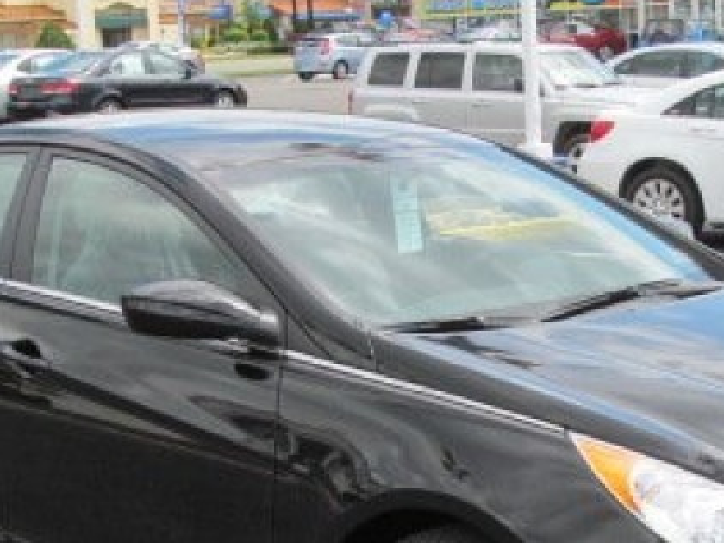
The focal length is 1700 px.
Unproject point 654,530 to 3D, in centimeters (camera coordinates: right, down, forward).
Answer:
(60, 53, 347)

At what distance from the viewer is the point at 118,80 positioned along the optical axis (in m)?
32.5

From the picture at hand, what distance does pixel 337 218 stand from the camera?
4648mm

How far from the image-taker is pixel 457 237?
15.7ft

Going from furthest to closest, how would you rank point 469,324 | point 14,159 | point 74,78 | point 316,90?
point 316,90 > point 74,78 > point 14,159 > point 469,324

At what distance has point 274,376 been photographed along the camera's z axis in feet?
13.7

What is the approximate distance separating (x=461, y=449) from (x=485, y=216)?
136 centimetres

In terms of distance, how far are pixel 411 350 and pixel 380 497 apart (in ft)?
1.24

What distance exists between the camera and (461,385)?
385cm

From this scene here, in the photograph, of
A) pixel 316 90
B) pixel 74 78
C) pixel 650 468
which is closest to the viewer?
pixel 650 468

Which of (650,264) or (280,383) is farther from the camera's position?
(650,264)

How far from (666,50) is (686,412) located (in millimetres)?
20791

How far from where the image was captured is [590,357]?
4.04m

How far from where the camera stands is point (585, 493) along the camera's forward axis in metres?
3.54

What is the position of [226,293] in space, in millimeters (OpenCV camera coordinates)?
(-338, 57, 4284)

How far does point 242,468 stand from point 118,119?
1.55 meters

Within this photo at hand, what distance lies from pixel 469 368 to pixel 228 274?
81 centimetres

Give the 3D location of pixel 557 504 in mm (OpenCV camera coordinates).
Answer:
(413, 491, 3560)

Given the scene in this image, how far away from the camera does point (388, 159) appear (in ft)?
16.5

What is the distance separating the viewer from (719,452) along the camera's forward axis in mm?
3570

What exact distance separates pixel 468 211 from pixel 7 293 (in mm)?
1356

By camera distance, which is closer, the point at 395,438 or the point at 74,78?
the point at 395,438

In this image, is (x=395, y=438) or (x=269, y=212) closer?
(x=395, y=438)
